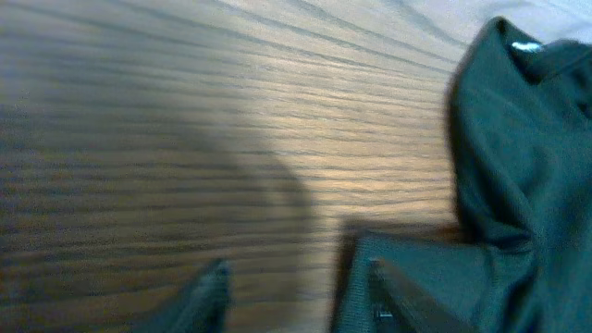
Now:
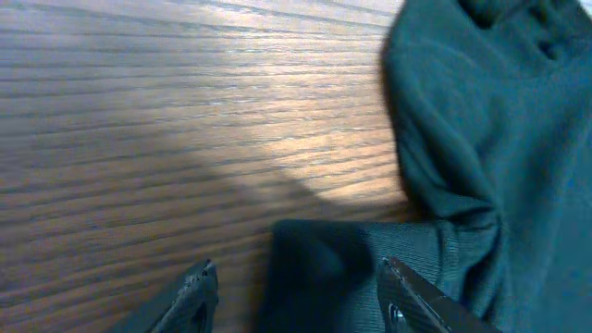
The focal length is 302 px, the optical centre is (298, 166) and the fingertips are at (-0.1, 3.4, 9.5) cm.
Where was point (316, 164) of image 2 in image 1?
[392, 180]
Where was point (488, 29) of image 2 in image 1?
[536, 86]
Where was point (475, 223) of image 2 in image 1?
[516, 248]
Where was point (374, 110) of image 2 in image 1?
[438, 142]
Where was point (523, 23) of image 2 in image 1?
[566, 85]
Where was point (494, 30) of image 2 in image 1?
[541, 87]
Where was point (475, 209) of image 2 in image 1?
[516, 236]
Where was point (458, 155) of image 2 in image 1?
[505, 190]
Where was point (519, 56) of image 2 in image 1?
[560, 112]
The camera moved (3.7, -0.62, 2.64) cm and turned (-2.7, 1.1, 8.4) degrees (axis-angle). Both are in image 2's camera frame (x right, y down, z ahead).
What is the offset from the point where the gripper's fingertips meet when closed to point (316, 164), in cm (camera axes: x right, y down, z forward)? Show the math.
Same point in image 1: (392, 180)
Lens distortion: small
Without the rotation = (392, 180) rotated by (2.7, -1.1, -8.4) degrees = (386, 152)
Parallax in x = 386 - 316 = 70 px
Pixels from centre = 386 - 298 = 88 px
Depth = (focal length * move right - pixels from centre * move ahead) / parallax = (302 * 3.7 - 88 * 2.64) / 70 = (1117.4 - 232.32) / 70 = 885.08 / 70 = 12.6 cm
Right of the camera = (x - centre x) * depth / focal length = (316 - 298) * 12.6 / 302 = 0.8 cm
Down from the camera = (y - centre y) * depth / focal length = (164 - 166) * 12.6 / 302 = -0.1 cm
Offset = (right, down, depth) - fingertips = (0.8, -0.1, 12.6) - (-0.1, 3.4, 9.5) = (0.9, -3.5, 3.1) cm
Between the fingers? no
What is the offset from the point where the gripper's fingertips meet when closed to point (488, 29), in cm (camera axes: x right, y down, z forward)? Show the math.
Same point in image 1: (536, 86)
Lens distortion: small
Without the rotation = (536, 86) rotated by (2.7, -1.1, -8.4) degrees = (515, 38)
Parallax in x = 515 - 488 = 27 px
Pixels from centre = 515 - 298 = 217 px
Depth = (focal length * move right - pixels from centre * move ahead) / parallax = (302 * 3.7 - 217 * 2.64) / 27 = (1117.4 - 572.88) / 27 = 544.52 / 27 = 20.2 cm
Right of the camera: about 12.9 cm
Down from the camera: about -9.4 cm
Offset = (right, down, depth) - fingertips = (12.9, -9.4, 20.2) - (-0.1, 3.4, 9.5) = (13.0, -12.8, 10.7) cm
Between the fingers? no
